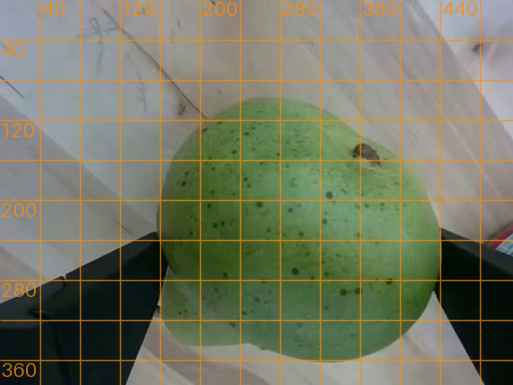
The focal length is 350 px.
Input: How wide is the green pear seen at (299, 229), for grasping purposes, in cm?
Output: 7.6 cm
